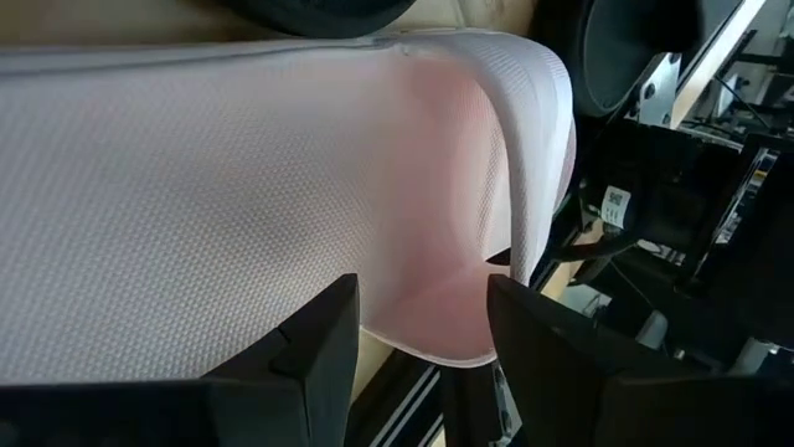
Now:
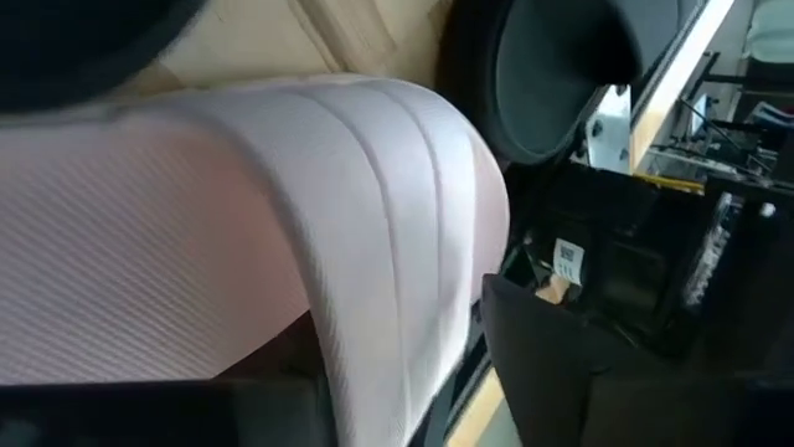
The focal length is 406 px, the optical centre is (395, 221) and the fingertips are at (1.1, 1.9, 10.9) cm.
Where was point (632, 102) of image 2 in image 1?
[680, 70]
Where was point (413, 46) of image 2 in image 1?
[515, 8]
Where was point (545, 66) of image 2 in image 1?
[618, 30]
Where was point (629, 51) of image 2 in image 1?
[695, 20]
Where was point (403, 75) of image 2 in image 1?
[511, 31]
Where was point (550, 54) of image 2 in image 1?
[623, 19]
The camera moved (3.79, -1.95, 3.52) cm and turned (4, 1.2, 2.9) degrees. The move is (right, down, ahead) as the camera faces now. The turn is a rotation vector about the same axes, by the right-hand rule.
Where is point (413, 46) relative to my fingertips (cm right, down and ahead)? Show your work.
Same point in image 1: (515, 8)
Lens distortion: small
Without the rotation = (515, 8) rotated by (-4, -1.2, -2.9) degrees = (492, 39)
Shift in x = 492 - 413 = 79 px
Pixels from centre = 492 - 395 = 97 px
Depth = (focal length × move right - pixels from centre × move ahead) / shift = (406 × 3.79 - 97 × 3.52) / 79 = (1538.74 - 341.44) / 79 = 1197.3 / 79 = 15.2 cm
Right of the camera = (x - centre x) × depth / focal length = (413 - 395) × 15.2 / 406 = 0.7 cm
Down from the camera = (y - centre y) × depth / focal length = (46 - 221) × 15.2 / 406 = -6.6 cm
Offset = (right, down, depth) - fingertips = (0.7, -6.6, 15.2) - (1.1, 1.9, 10.9) = (-0.4, -8.5, 4.3) cm
If I closed now, would that point be between the fingertips? no
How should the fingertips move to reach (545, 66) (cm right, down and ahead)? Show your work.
Same point in image 1: (618, 30)
Lens distortion: small
Without the rotation = (618, 30) rotated by (-4, -1.2, -2.9) degrees = (592, 55)
Shift in x = 592 - 545 = 47 px
Pixels from centre = 592 - 395 = 197 px
Depth = (focal length × move right - pixels from centre × move ahead) / shift = (406 × 3.79 - 197 × 3.52) / 47 = (1538.74 - 693.44) / 47 = 845.3 / 47 = 18.0 cm
Right of the camera = (x - centre x) × depth / focal length = (545 - 395) × 18.0 / 406 = 6.7 cm
Down from the camera = (y - centre y) × depth / focal length = (66 - 221) × 18.0 / 406 = -6.9 cm
Offset = (right, down, depth) - fingertips = (6.7, -6.9, 18.0) - (1.1, 1.9, 10.9) = (5.6, -8.8, 7.1) cm
If I closed now, would that point be between the fingertips? no
